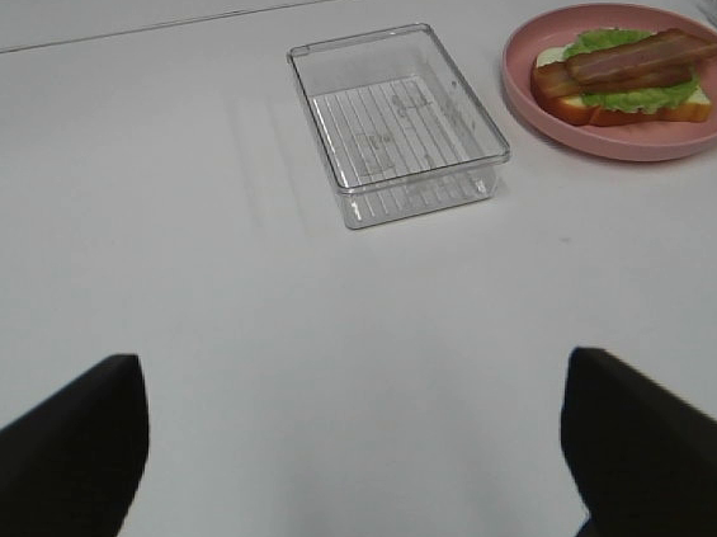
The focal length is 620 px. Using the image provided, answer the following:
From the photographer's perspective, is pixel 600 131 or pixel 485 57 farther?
pixel 485 57

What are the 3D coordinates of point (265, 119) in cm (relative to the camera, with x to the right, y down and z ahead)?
(-8.4, -13.5, 56.1)

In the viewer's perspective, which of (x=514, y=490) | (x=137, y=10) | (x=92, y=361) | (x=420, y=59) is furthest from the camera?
(x=137, y=10)

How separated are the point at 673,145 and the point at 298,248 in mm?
301

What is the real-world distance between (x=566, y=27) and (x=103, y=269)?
0.48 metres

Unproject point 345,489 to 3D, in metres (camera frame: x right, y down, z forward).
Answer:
(-0.007, 0.122, 0.358)

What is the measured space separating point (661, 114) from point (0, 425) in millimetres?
543

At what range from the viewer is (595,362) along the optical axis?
0.11 meters

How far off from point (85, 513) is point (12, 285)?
0.41 meters

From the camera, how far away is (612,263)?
0.45 m

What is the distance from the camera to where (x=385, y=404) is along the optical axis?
1.275 feet

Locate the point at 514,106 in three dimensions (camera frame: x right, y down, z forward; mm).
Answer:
(142, -148, 564)

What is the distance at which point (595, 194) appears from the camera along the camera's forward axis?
493mm

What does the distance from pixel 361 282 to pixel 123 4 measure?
1.554ft

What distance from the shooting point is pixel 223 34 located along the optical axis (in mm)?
648

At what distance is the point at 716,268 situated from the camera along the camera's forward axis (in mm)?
446

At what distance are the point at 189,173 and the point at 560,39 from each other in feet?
1.24

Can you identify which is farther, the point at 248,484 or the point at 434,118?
the point at 434,118

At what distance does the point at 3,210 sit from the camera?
499 mm

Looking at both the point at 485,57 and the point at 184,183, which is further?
the point at 485,57

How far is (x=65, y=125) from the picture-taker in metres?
0.56

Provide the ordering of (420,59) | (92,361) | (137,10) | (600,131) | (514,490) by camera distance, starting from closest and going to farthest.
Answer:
(514,490) → (92,361) → (600,131) → (420,59) → (137,10)

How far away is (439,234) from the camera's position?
0.47 meters
